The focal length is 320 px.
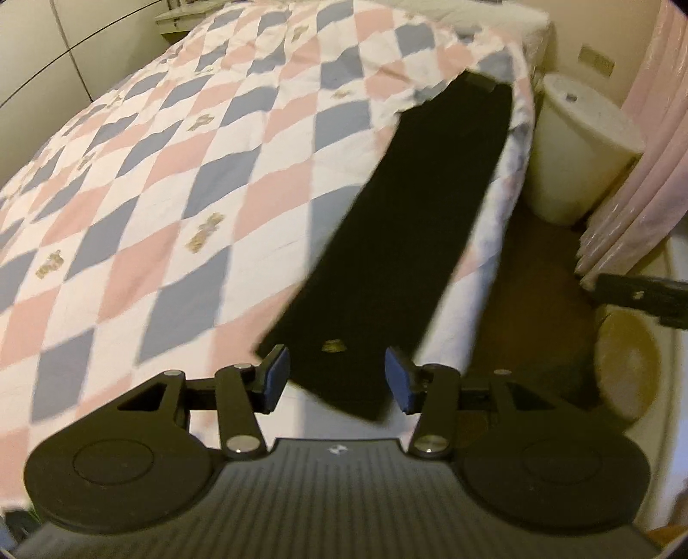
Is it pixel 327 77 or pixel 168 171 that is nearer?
pixel 168 171

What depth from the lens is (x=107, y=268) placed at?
0.455m

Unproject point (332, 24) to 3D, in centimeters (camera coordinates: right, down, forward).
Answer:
(-2.2, -76.7, 74.7)

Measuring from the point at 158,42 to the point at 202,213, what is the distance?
2091mm

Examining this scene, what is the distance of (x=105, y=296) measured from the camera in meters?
0.427

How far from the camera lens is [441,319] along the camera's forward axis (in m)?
0.393

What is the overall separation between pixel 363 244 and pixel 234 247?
0.634 ft

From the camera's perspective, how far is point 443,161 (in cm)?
54.6

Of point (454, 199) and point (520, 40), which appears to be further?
point (520, 40)

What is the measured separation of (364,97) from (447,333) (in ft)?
1.949

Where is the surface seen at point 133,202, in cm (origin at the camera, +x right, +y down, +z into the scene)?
(-41.3, -14.9, 53.3)

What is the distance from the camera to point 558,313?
961 millimetres

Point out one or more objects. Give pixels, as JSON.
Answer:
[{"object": "pink curtain", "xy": [645, 164]}]

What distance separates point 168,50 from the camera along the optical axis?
102.8 centimetres

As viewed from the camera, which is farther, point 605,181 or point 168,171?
point 605,181

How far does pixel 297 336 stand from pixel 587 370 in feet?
3.414

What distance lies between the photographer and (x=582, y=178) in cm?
89.7

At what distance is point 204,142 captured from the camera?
0.617 m
